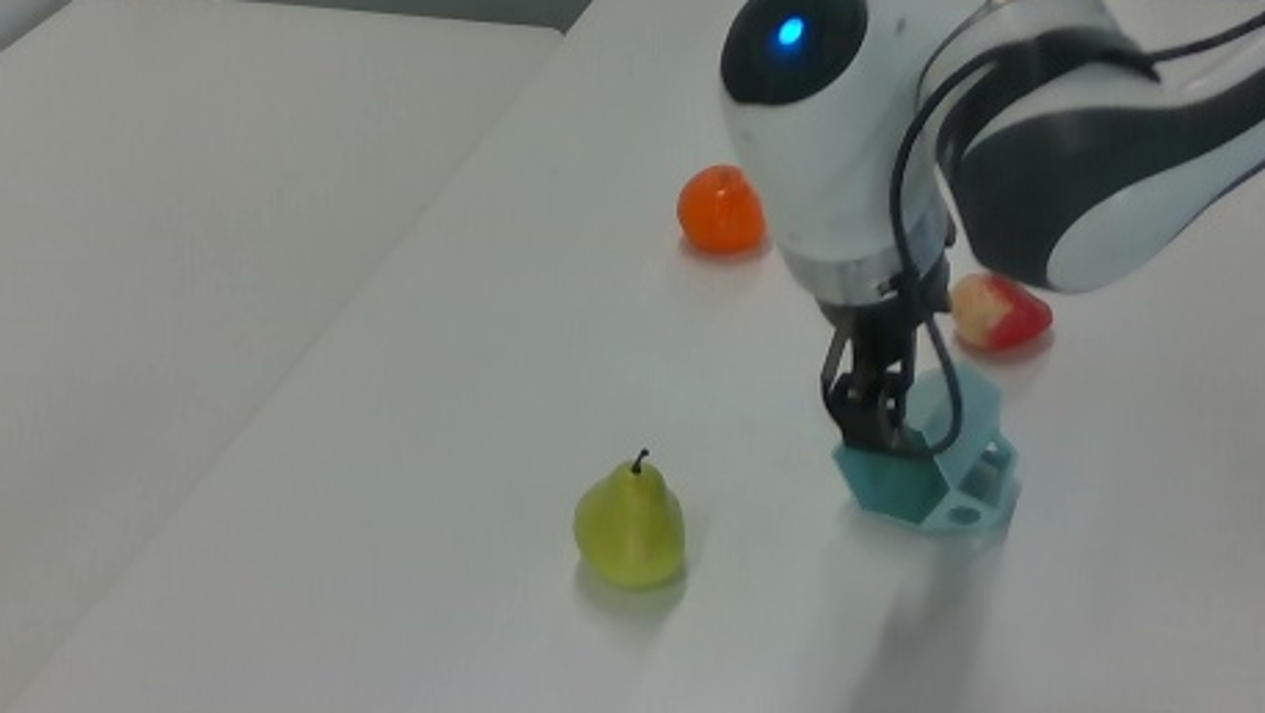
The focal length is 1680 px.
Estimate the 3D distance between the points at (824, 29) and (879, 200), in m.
0.100
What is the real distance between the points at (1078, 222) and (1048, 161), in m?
0.029
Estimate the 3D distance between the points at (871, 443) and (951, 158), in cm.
24.9
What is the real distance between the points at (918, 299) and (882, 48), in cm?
19.4
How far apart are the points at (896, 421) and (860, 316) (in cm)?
9.8
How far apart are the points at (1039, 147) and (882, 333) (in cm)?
21.5
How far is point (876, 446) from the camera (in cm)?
96.1
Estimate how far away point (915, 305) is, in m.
0.897
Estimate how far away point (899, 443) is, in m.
1.007
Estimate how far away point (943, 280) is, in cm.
90.9
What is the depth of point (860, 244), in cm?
82.4
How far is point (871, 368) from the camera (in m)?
0.936
